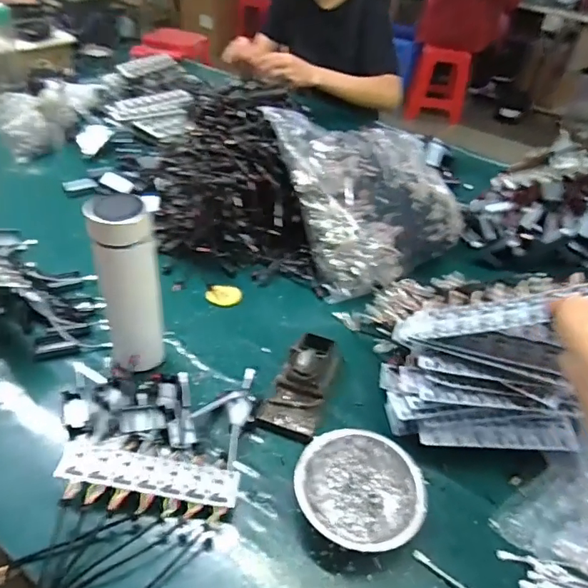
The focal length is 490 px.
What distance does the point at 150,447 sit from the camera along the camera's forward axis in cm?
52.6

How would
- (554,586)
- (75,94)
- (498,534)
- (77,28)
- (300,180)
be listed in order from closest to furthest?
1. (554,586)
2. (498,534)
3. (300,180)
4. (75,94)
5. (77,28)

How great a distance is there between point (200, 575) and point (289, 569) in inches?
3.28

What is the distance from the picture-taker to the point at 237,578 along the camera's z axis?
0.460m

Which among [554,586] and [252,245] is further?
[252,245]

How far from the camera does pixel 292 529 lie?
496mm

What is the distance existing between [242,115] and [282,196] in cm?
14.6

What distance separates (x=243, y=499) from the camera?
0.508m

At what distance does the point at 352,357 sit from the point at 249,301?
7.28 inches

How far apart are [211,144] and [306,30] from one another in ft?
2.610

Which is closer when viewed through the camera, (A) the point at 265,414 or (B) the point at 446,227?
(A) the point at 265,414

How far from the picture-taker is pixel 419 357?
0.559 m

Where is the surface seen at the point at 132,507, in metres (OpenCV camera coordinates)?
(-0.158, 0.208, 0.480)

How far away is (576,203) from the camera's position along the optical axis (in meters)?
0.790

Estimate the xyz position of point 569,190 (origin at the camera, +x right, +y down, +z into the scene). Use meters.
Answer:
(0.444, -0.166, 0.792)

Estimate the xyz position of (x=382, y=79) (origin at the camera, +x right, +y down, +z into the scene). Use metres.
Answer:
(0.225, -0.548, 1.255)

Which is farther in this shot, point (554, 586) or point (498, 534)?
point (498, 534)

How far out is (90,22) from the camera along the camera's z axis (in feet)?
4.911

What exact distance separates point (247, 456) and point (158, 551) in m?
0.131

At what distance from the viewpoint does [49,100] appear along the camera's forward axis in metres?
1.019

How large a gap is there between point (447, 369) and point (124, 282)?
37.3 centimetres

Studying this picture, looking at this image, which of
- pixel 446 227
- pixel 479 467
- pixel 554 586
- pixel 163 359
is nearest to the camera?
pixel 554 586

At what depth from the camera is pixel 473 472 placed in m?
0.566
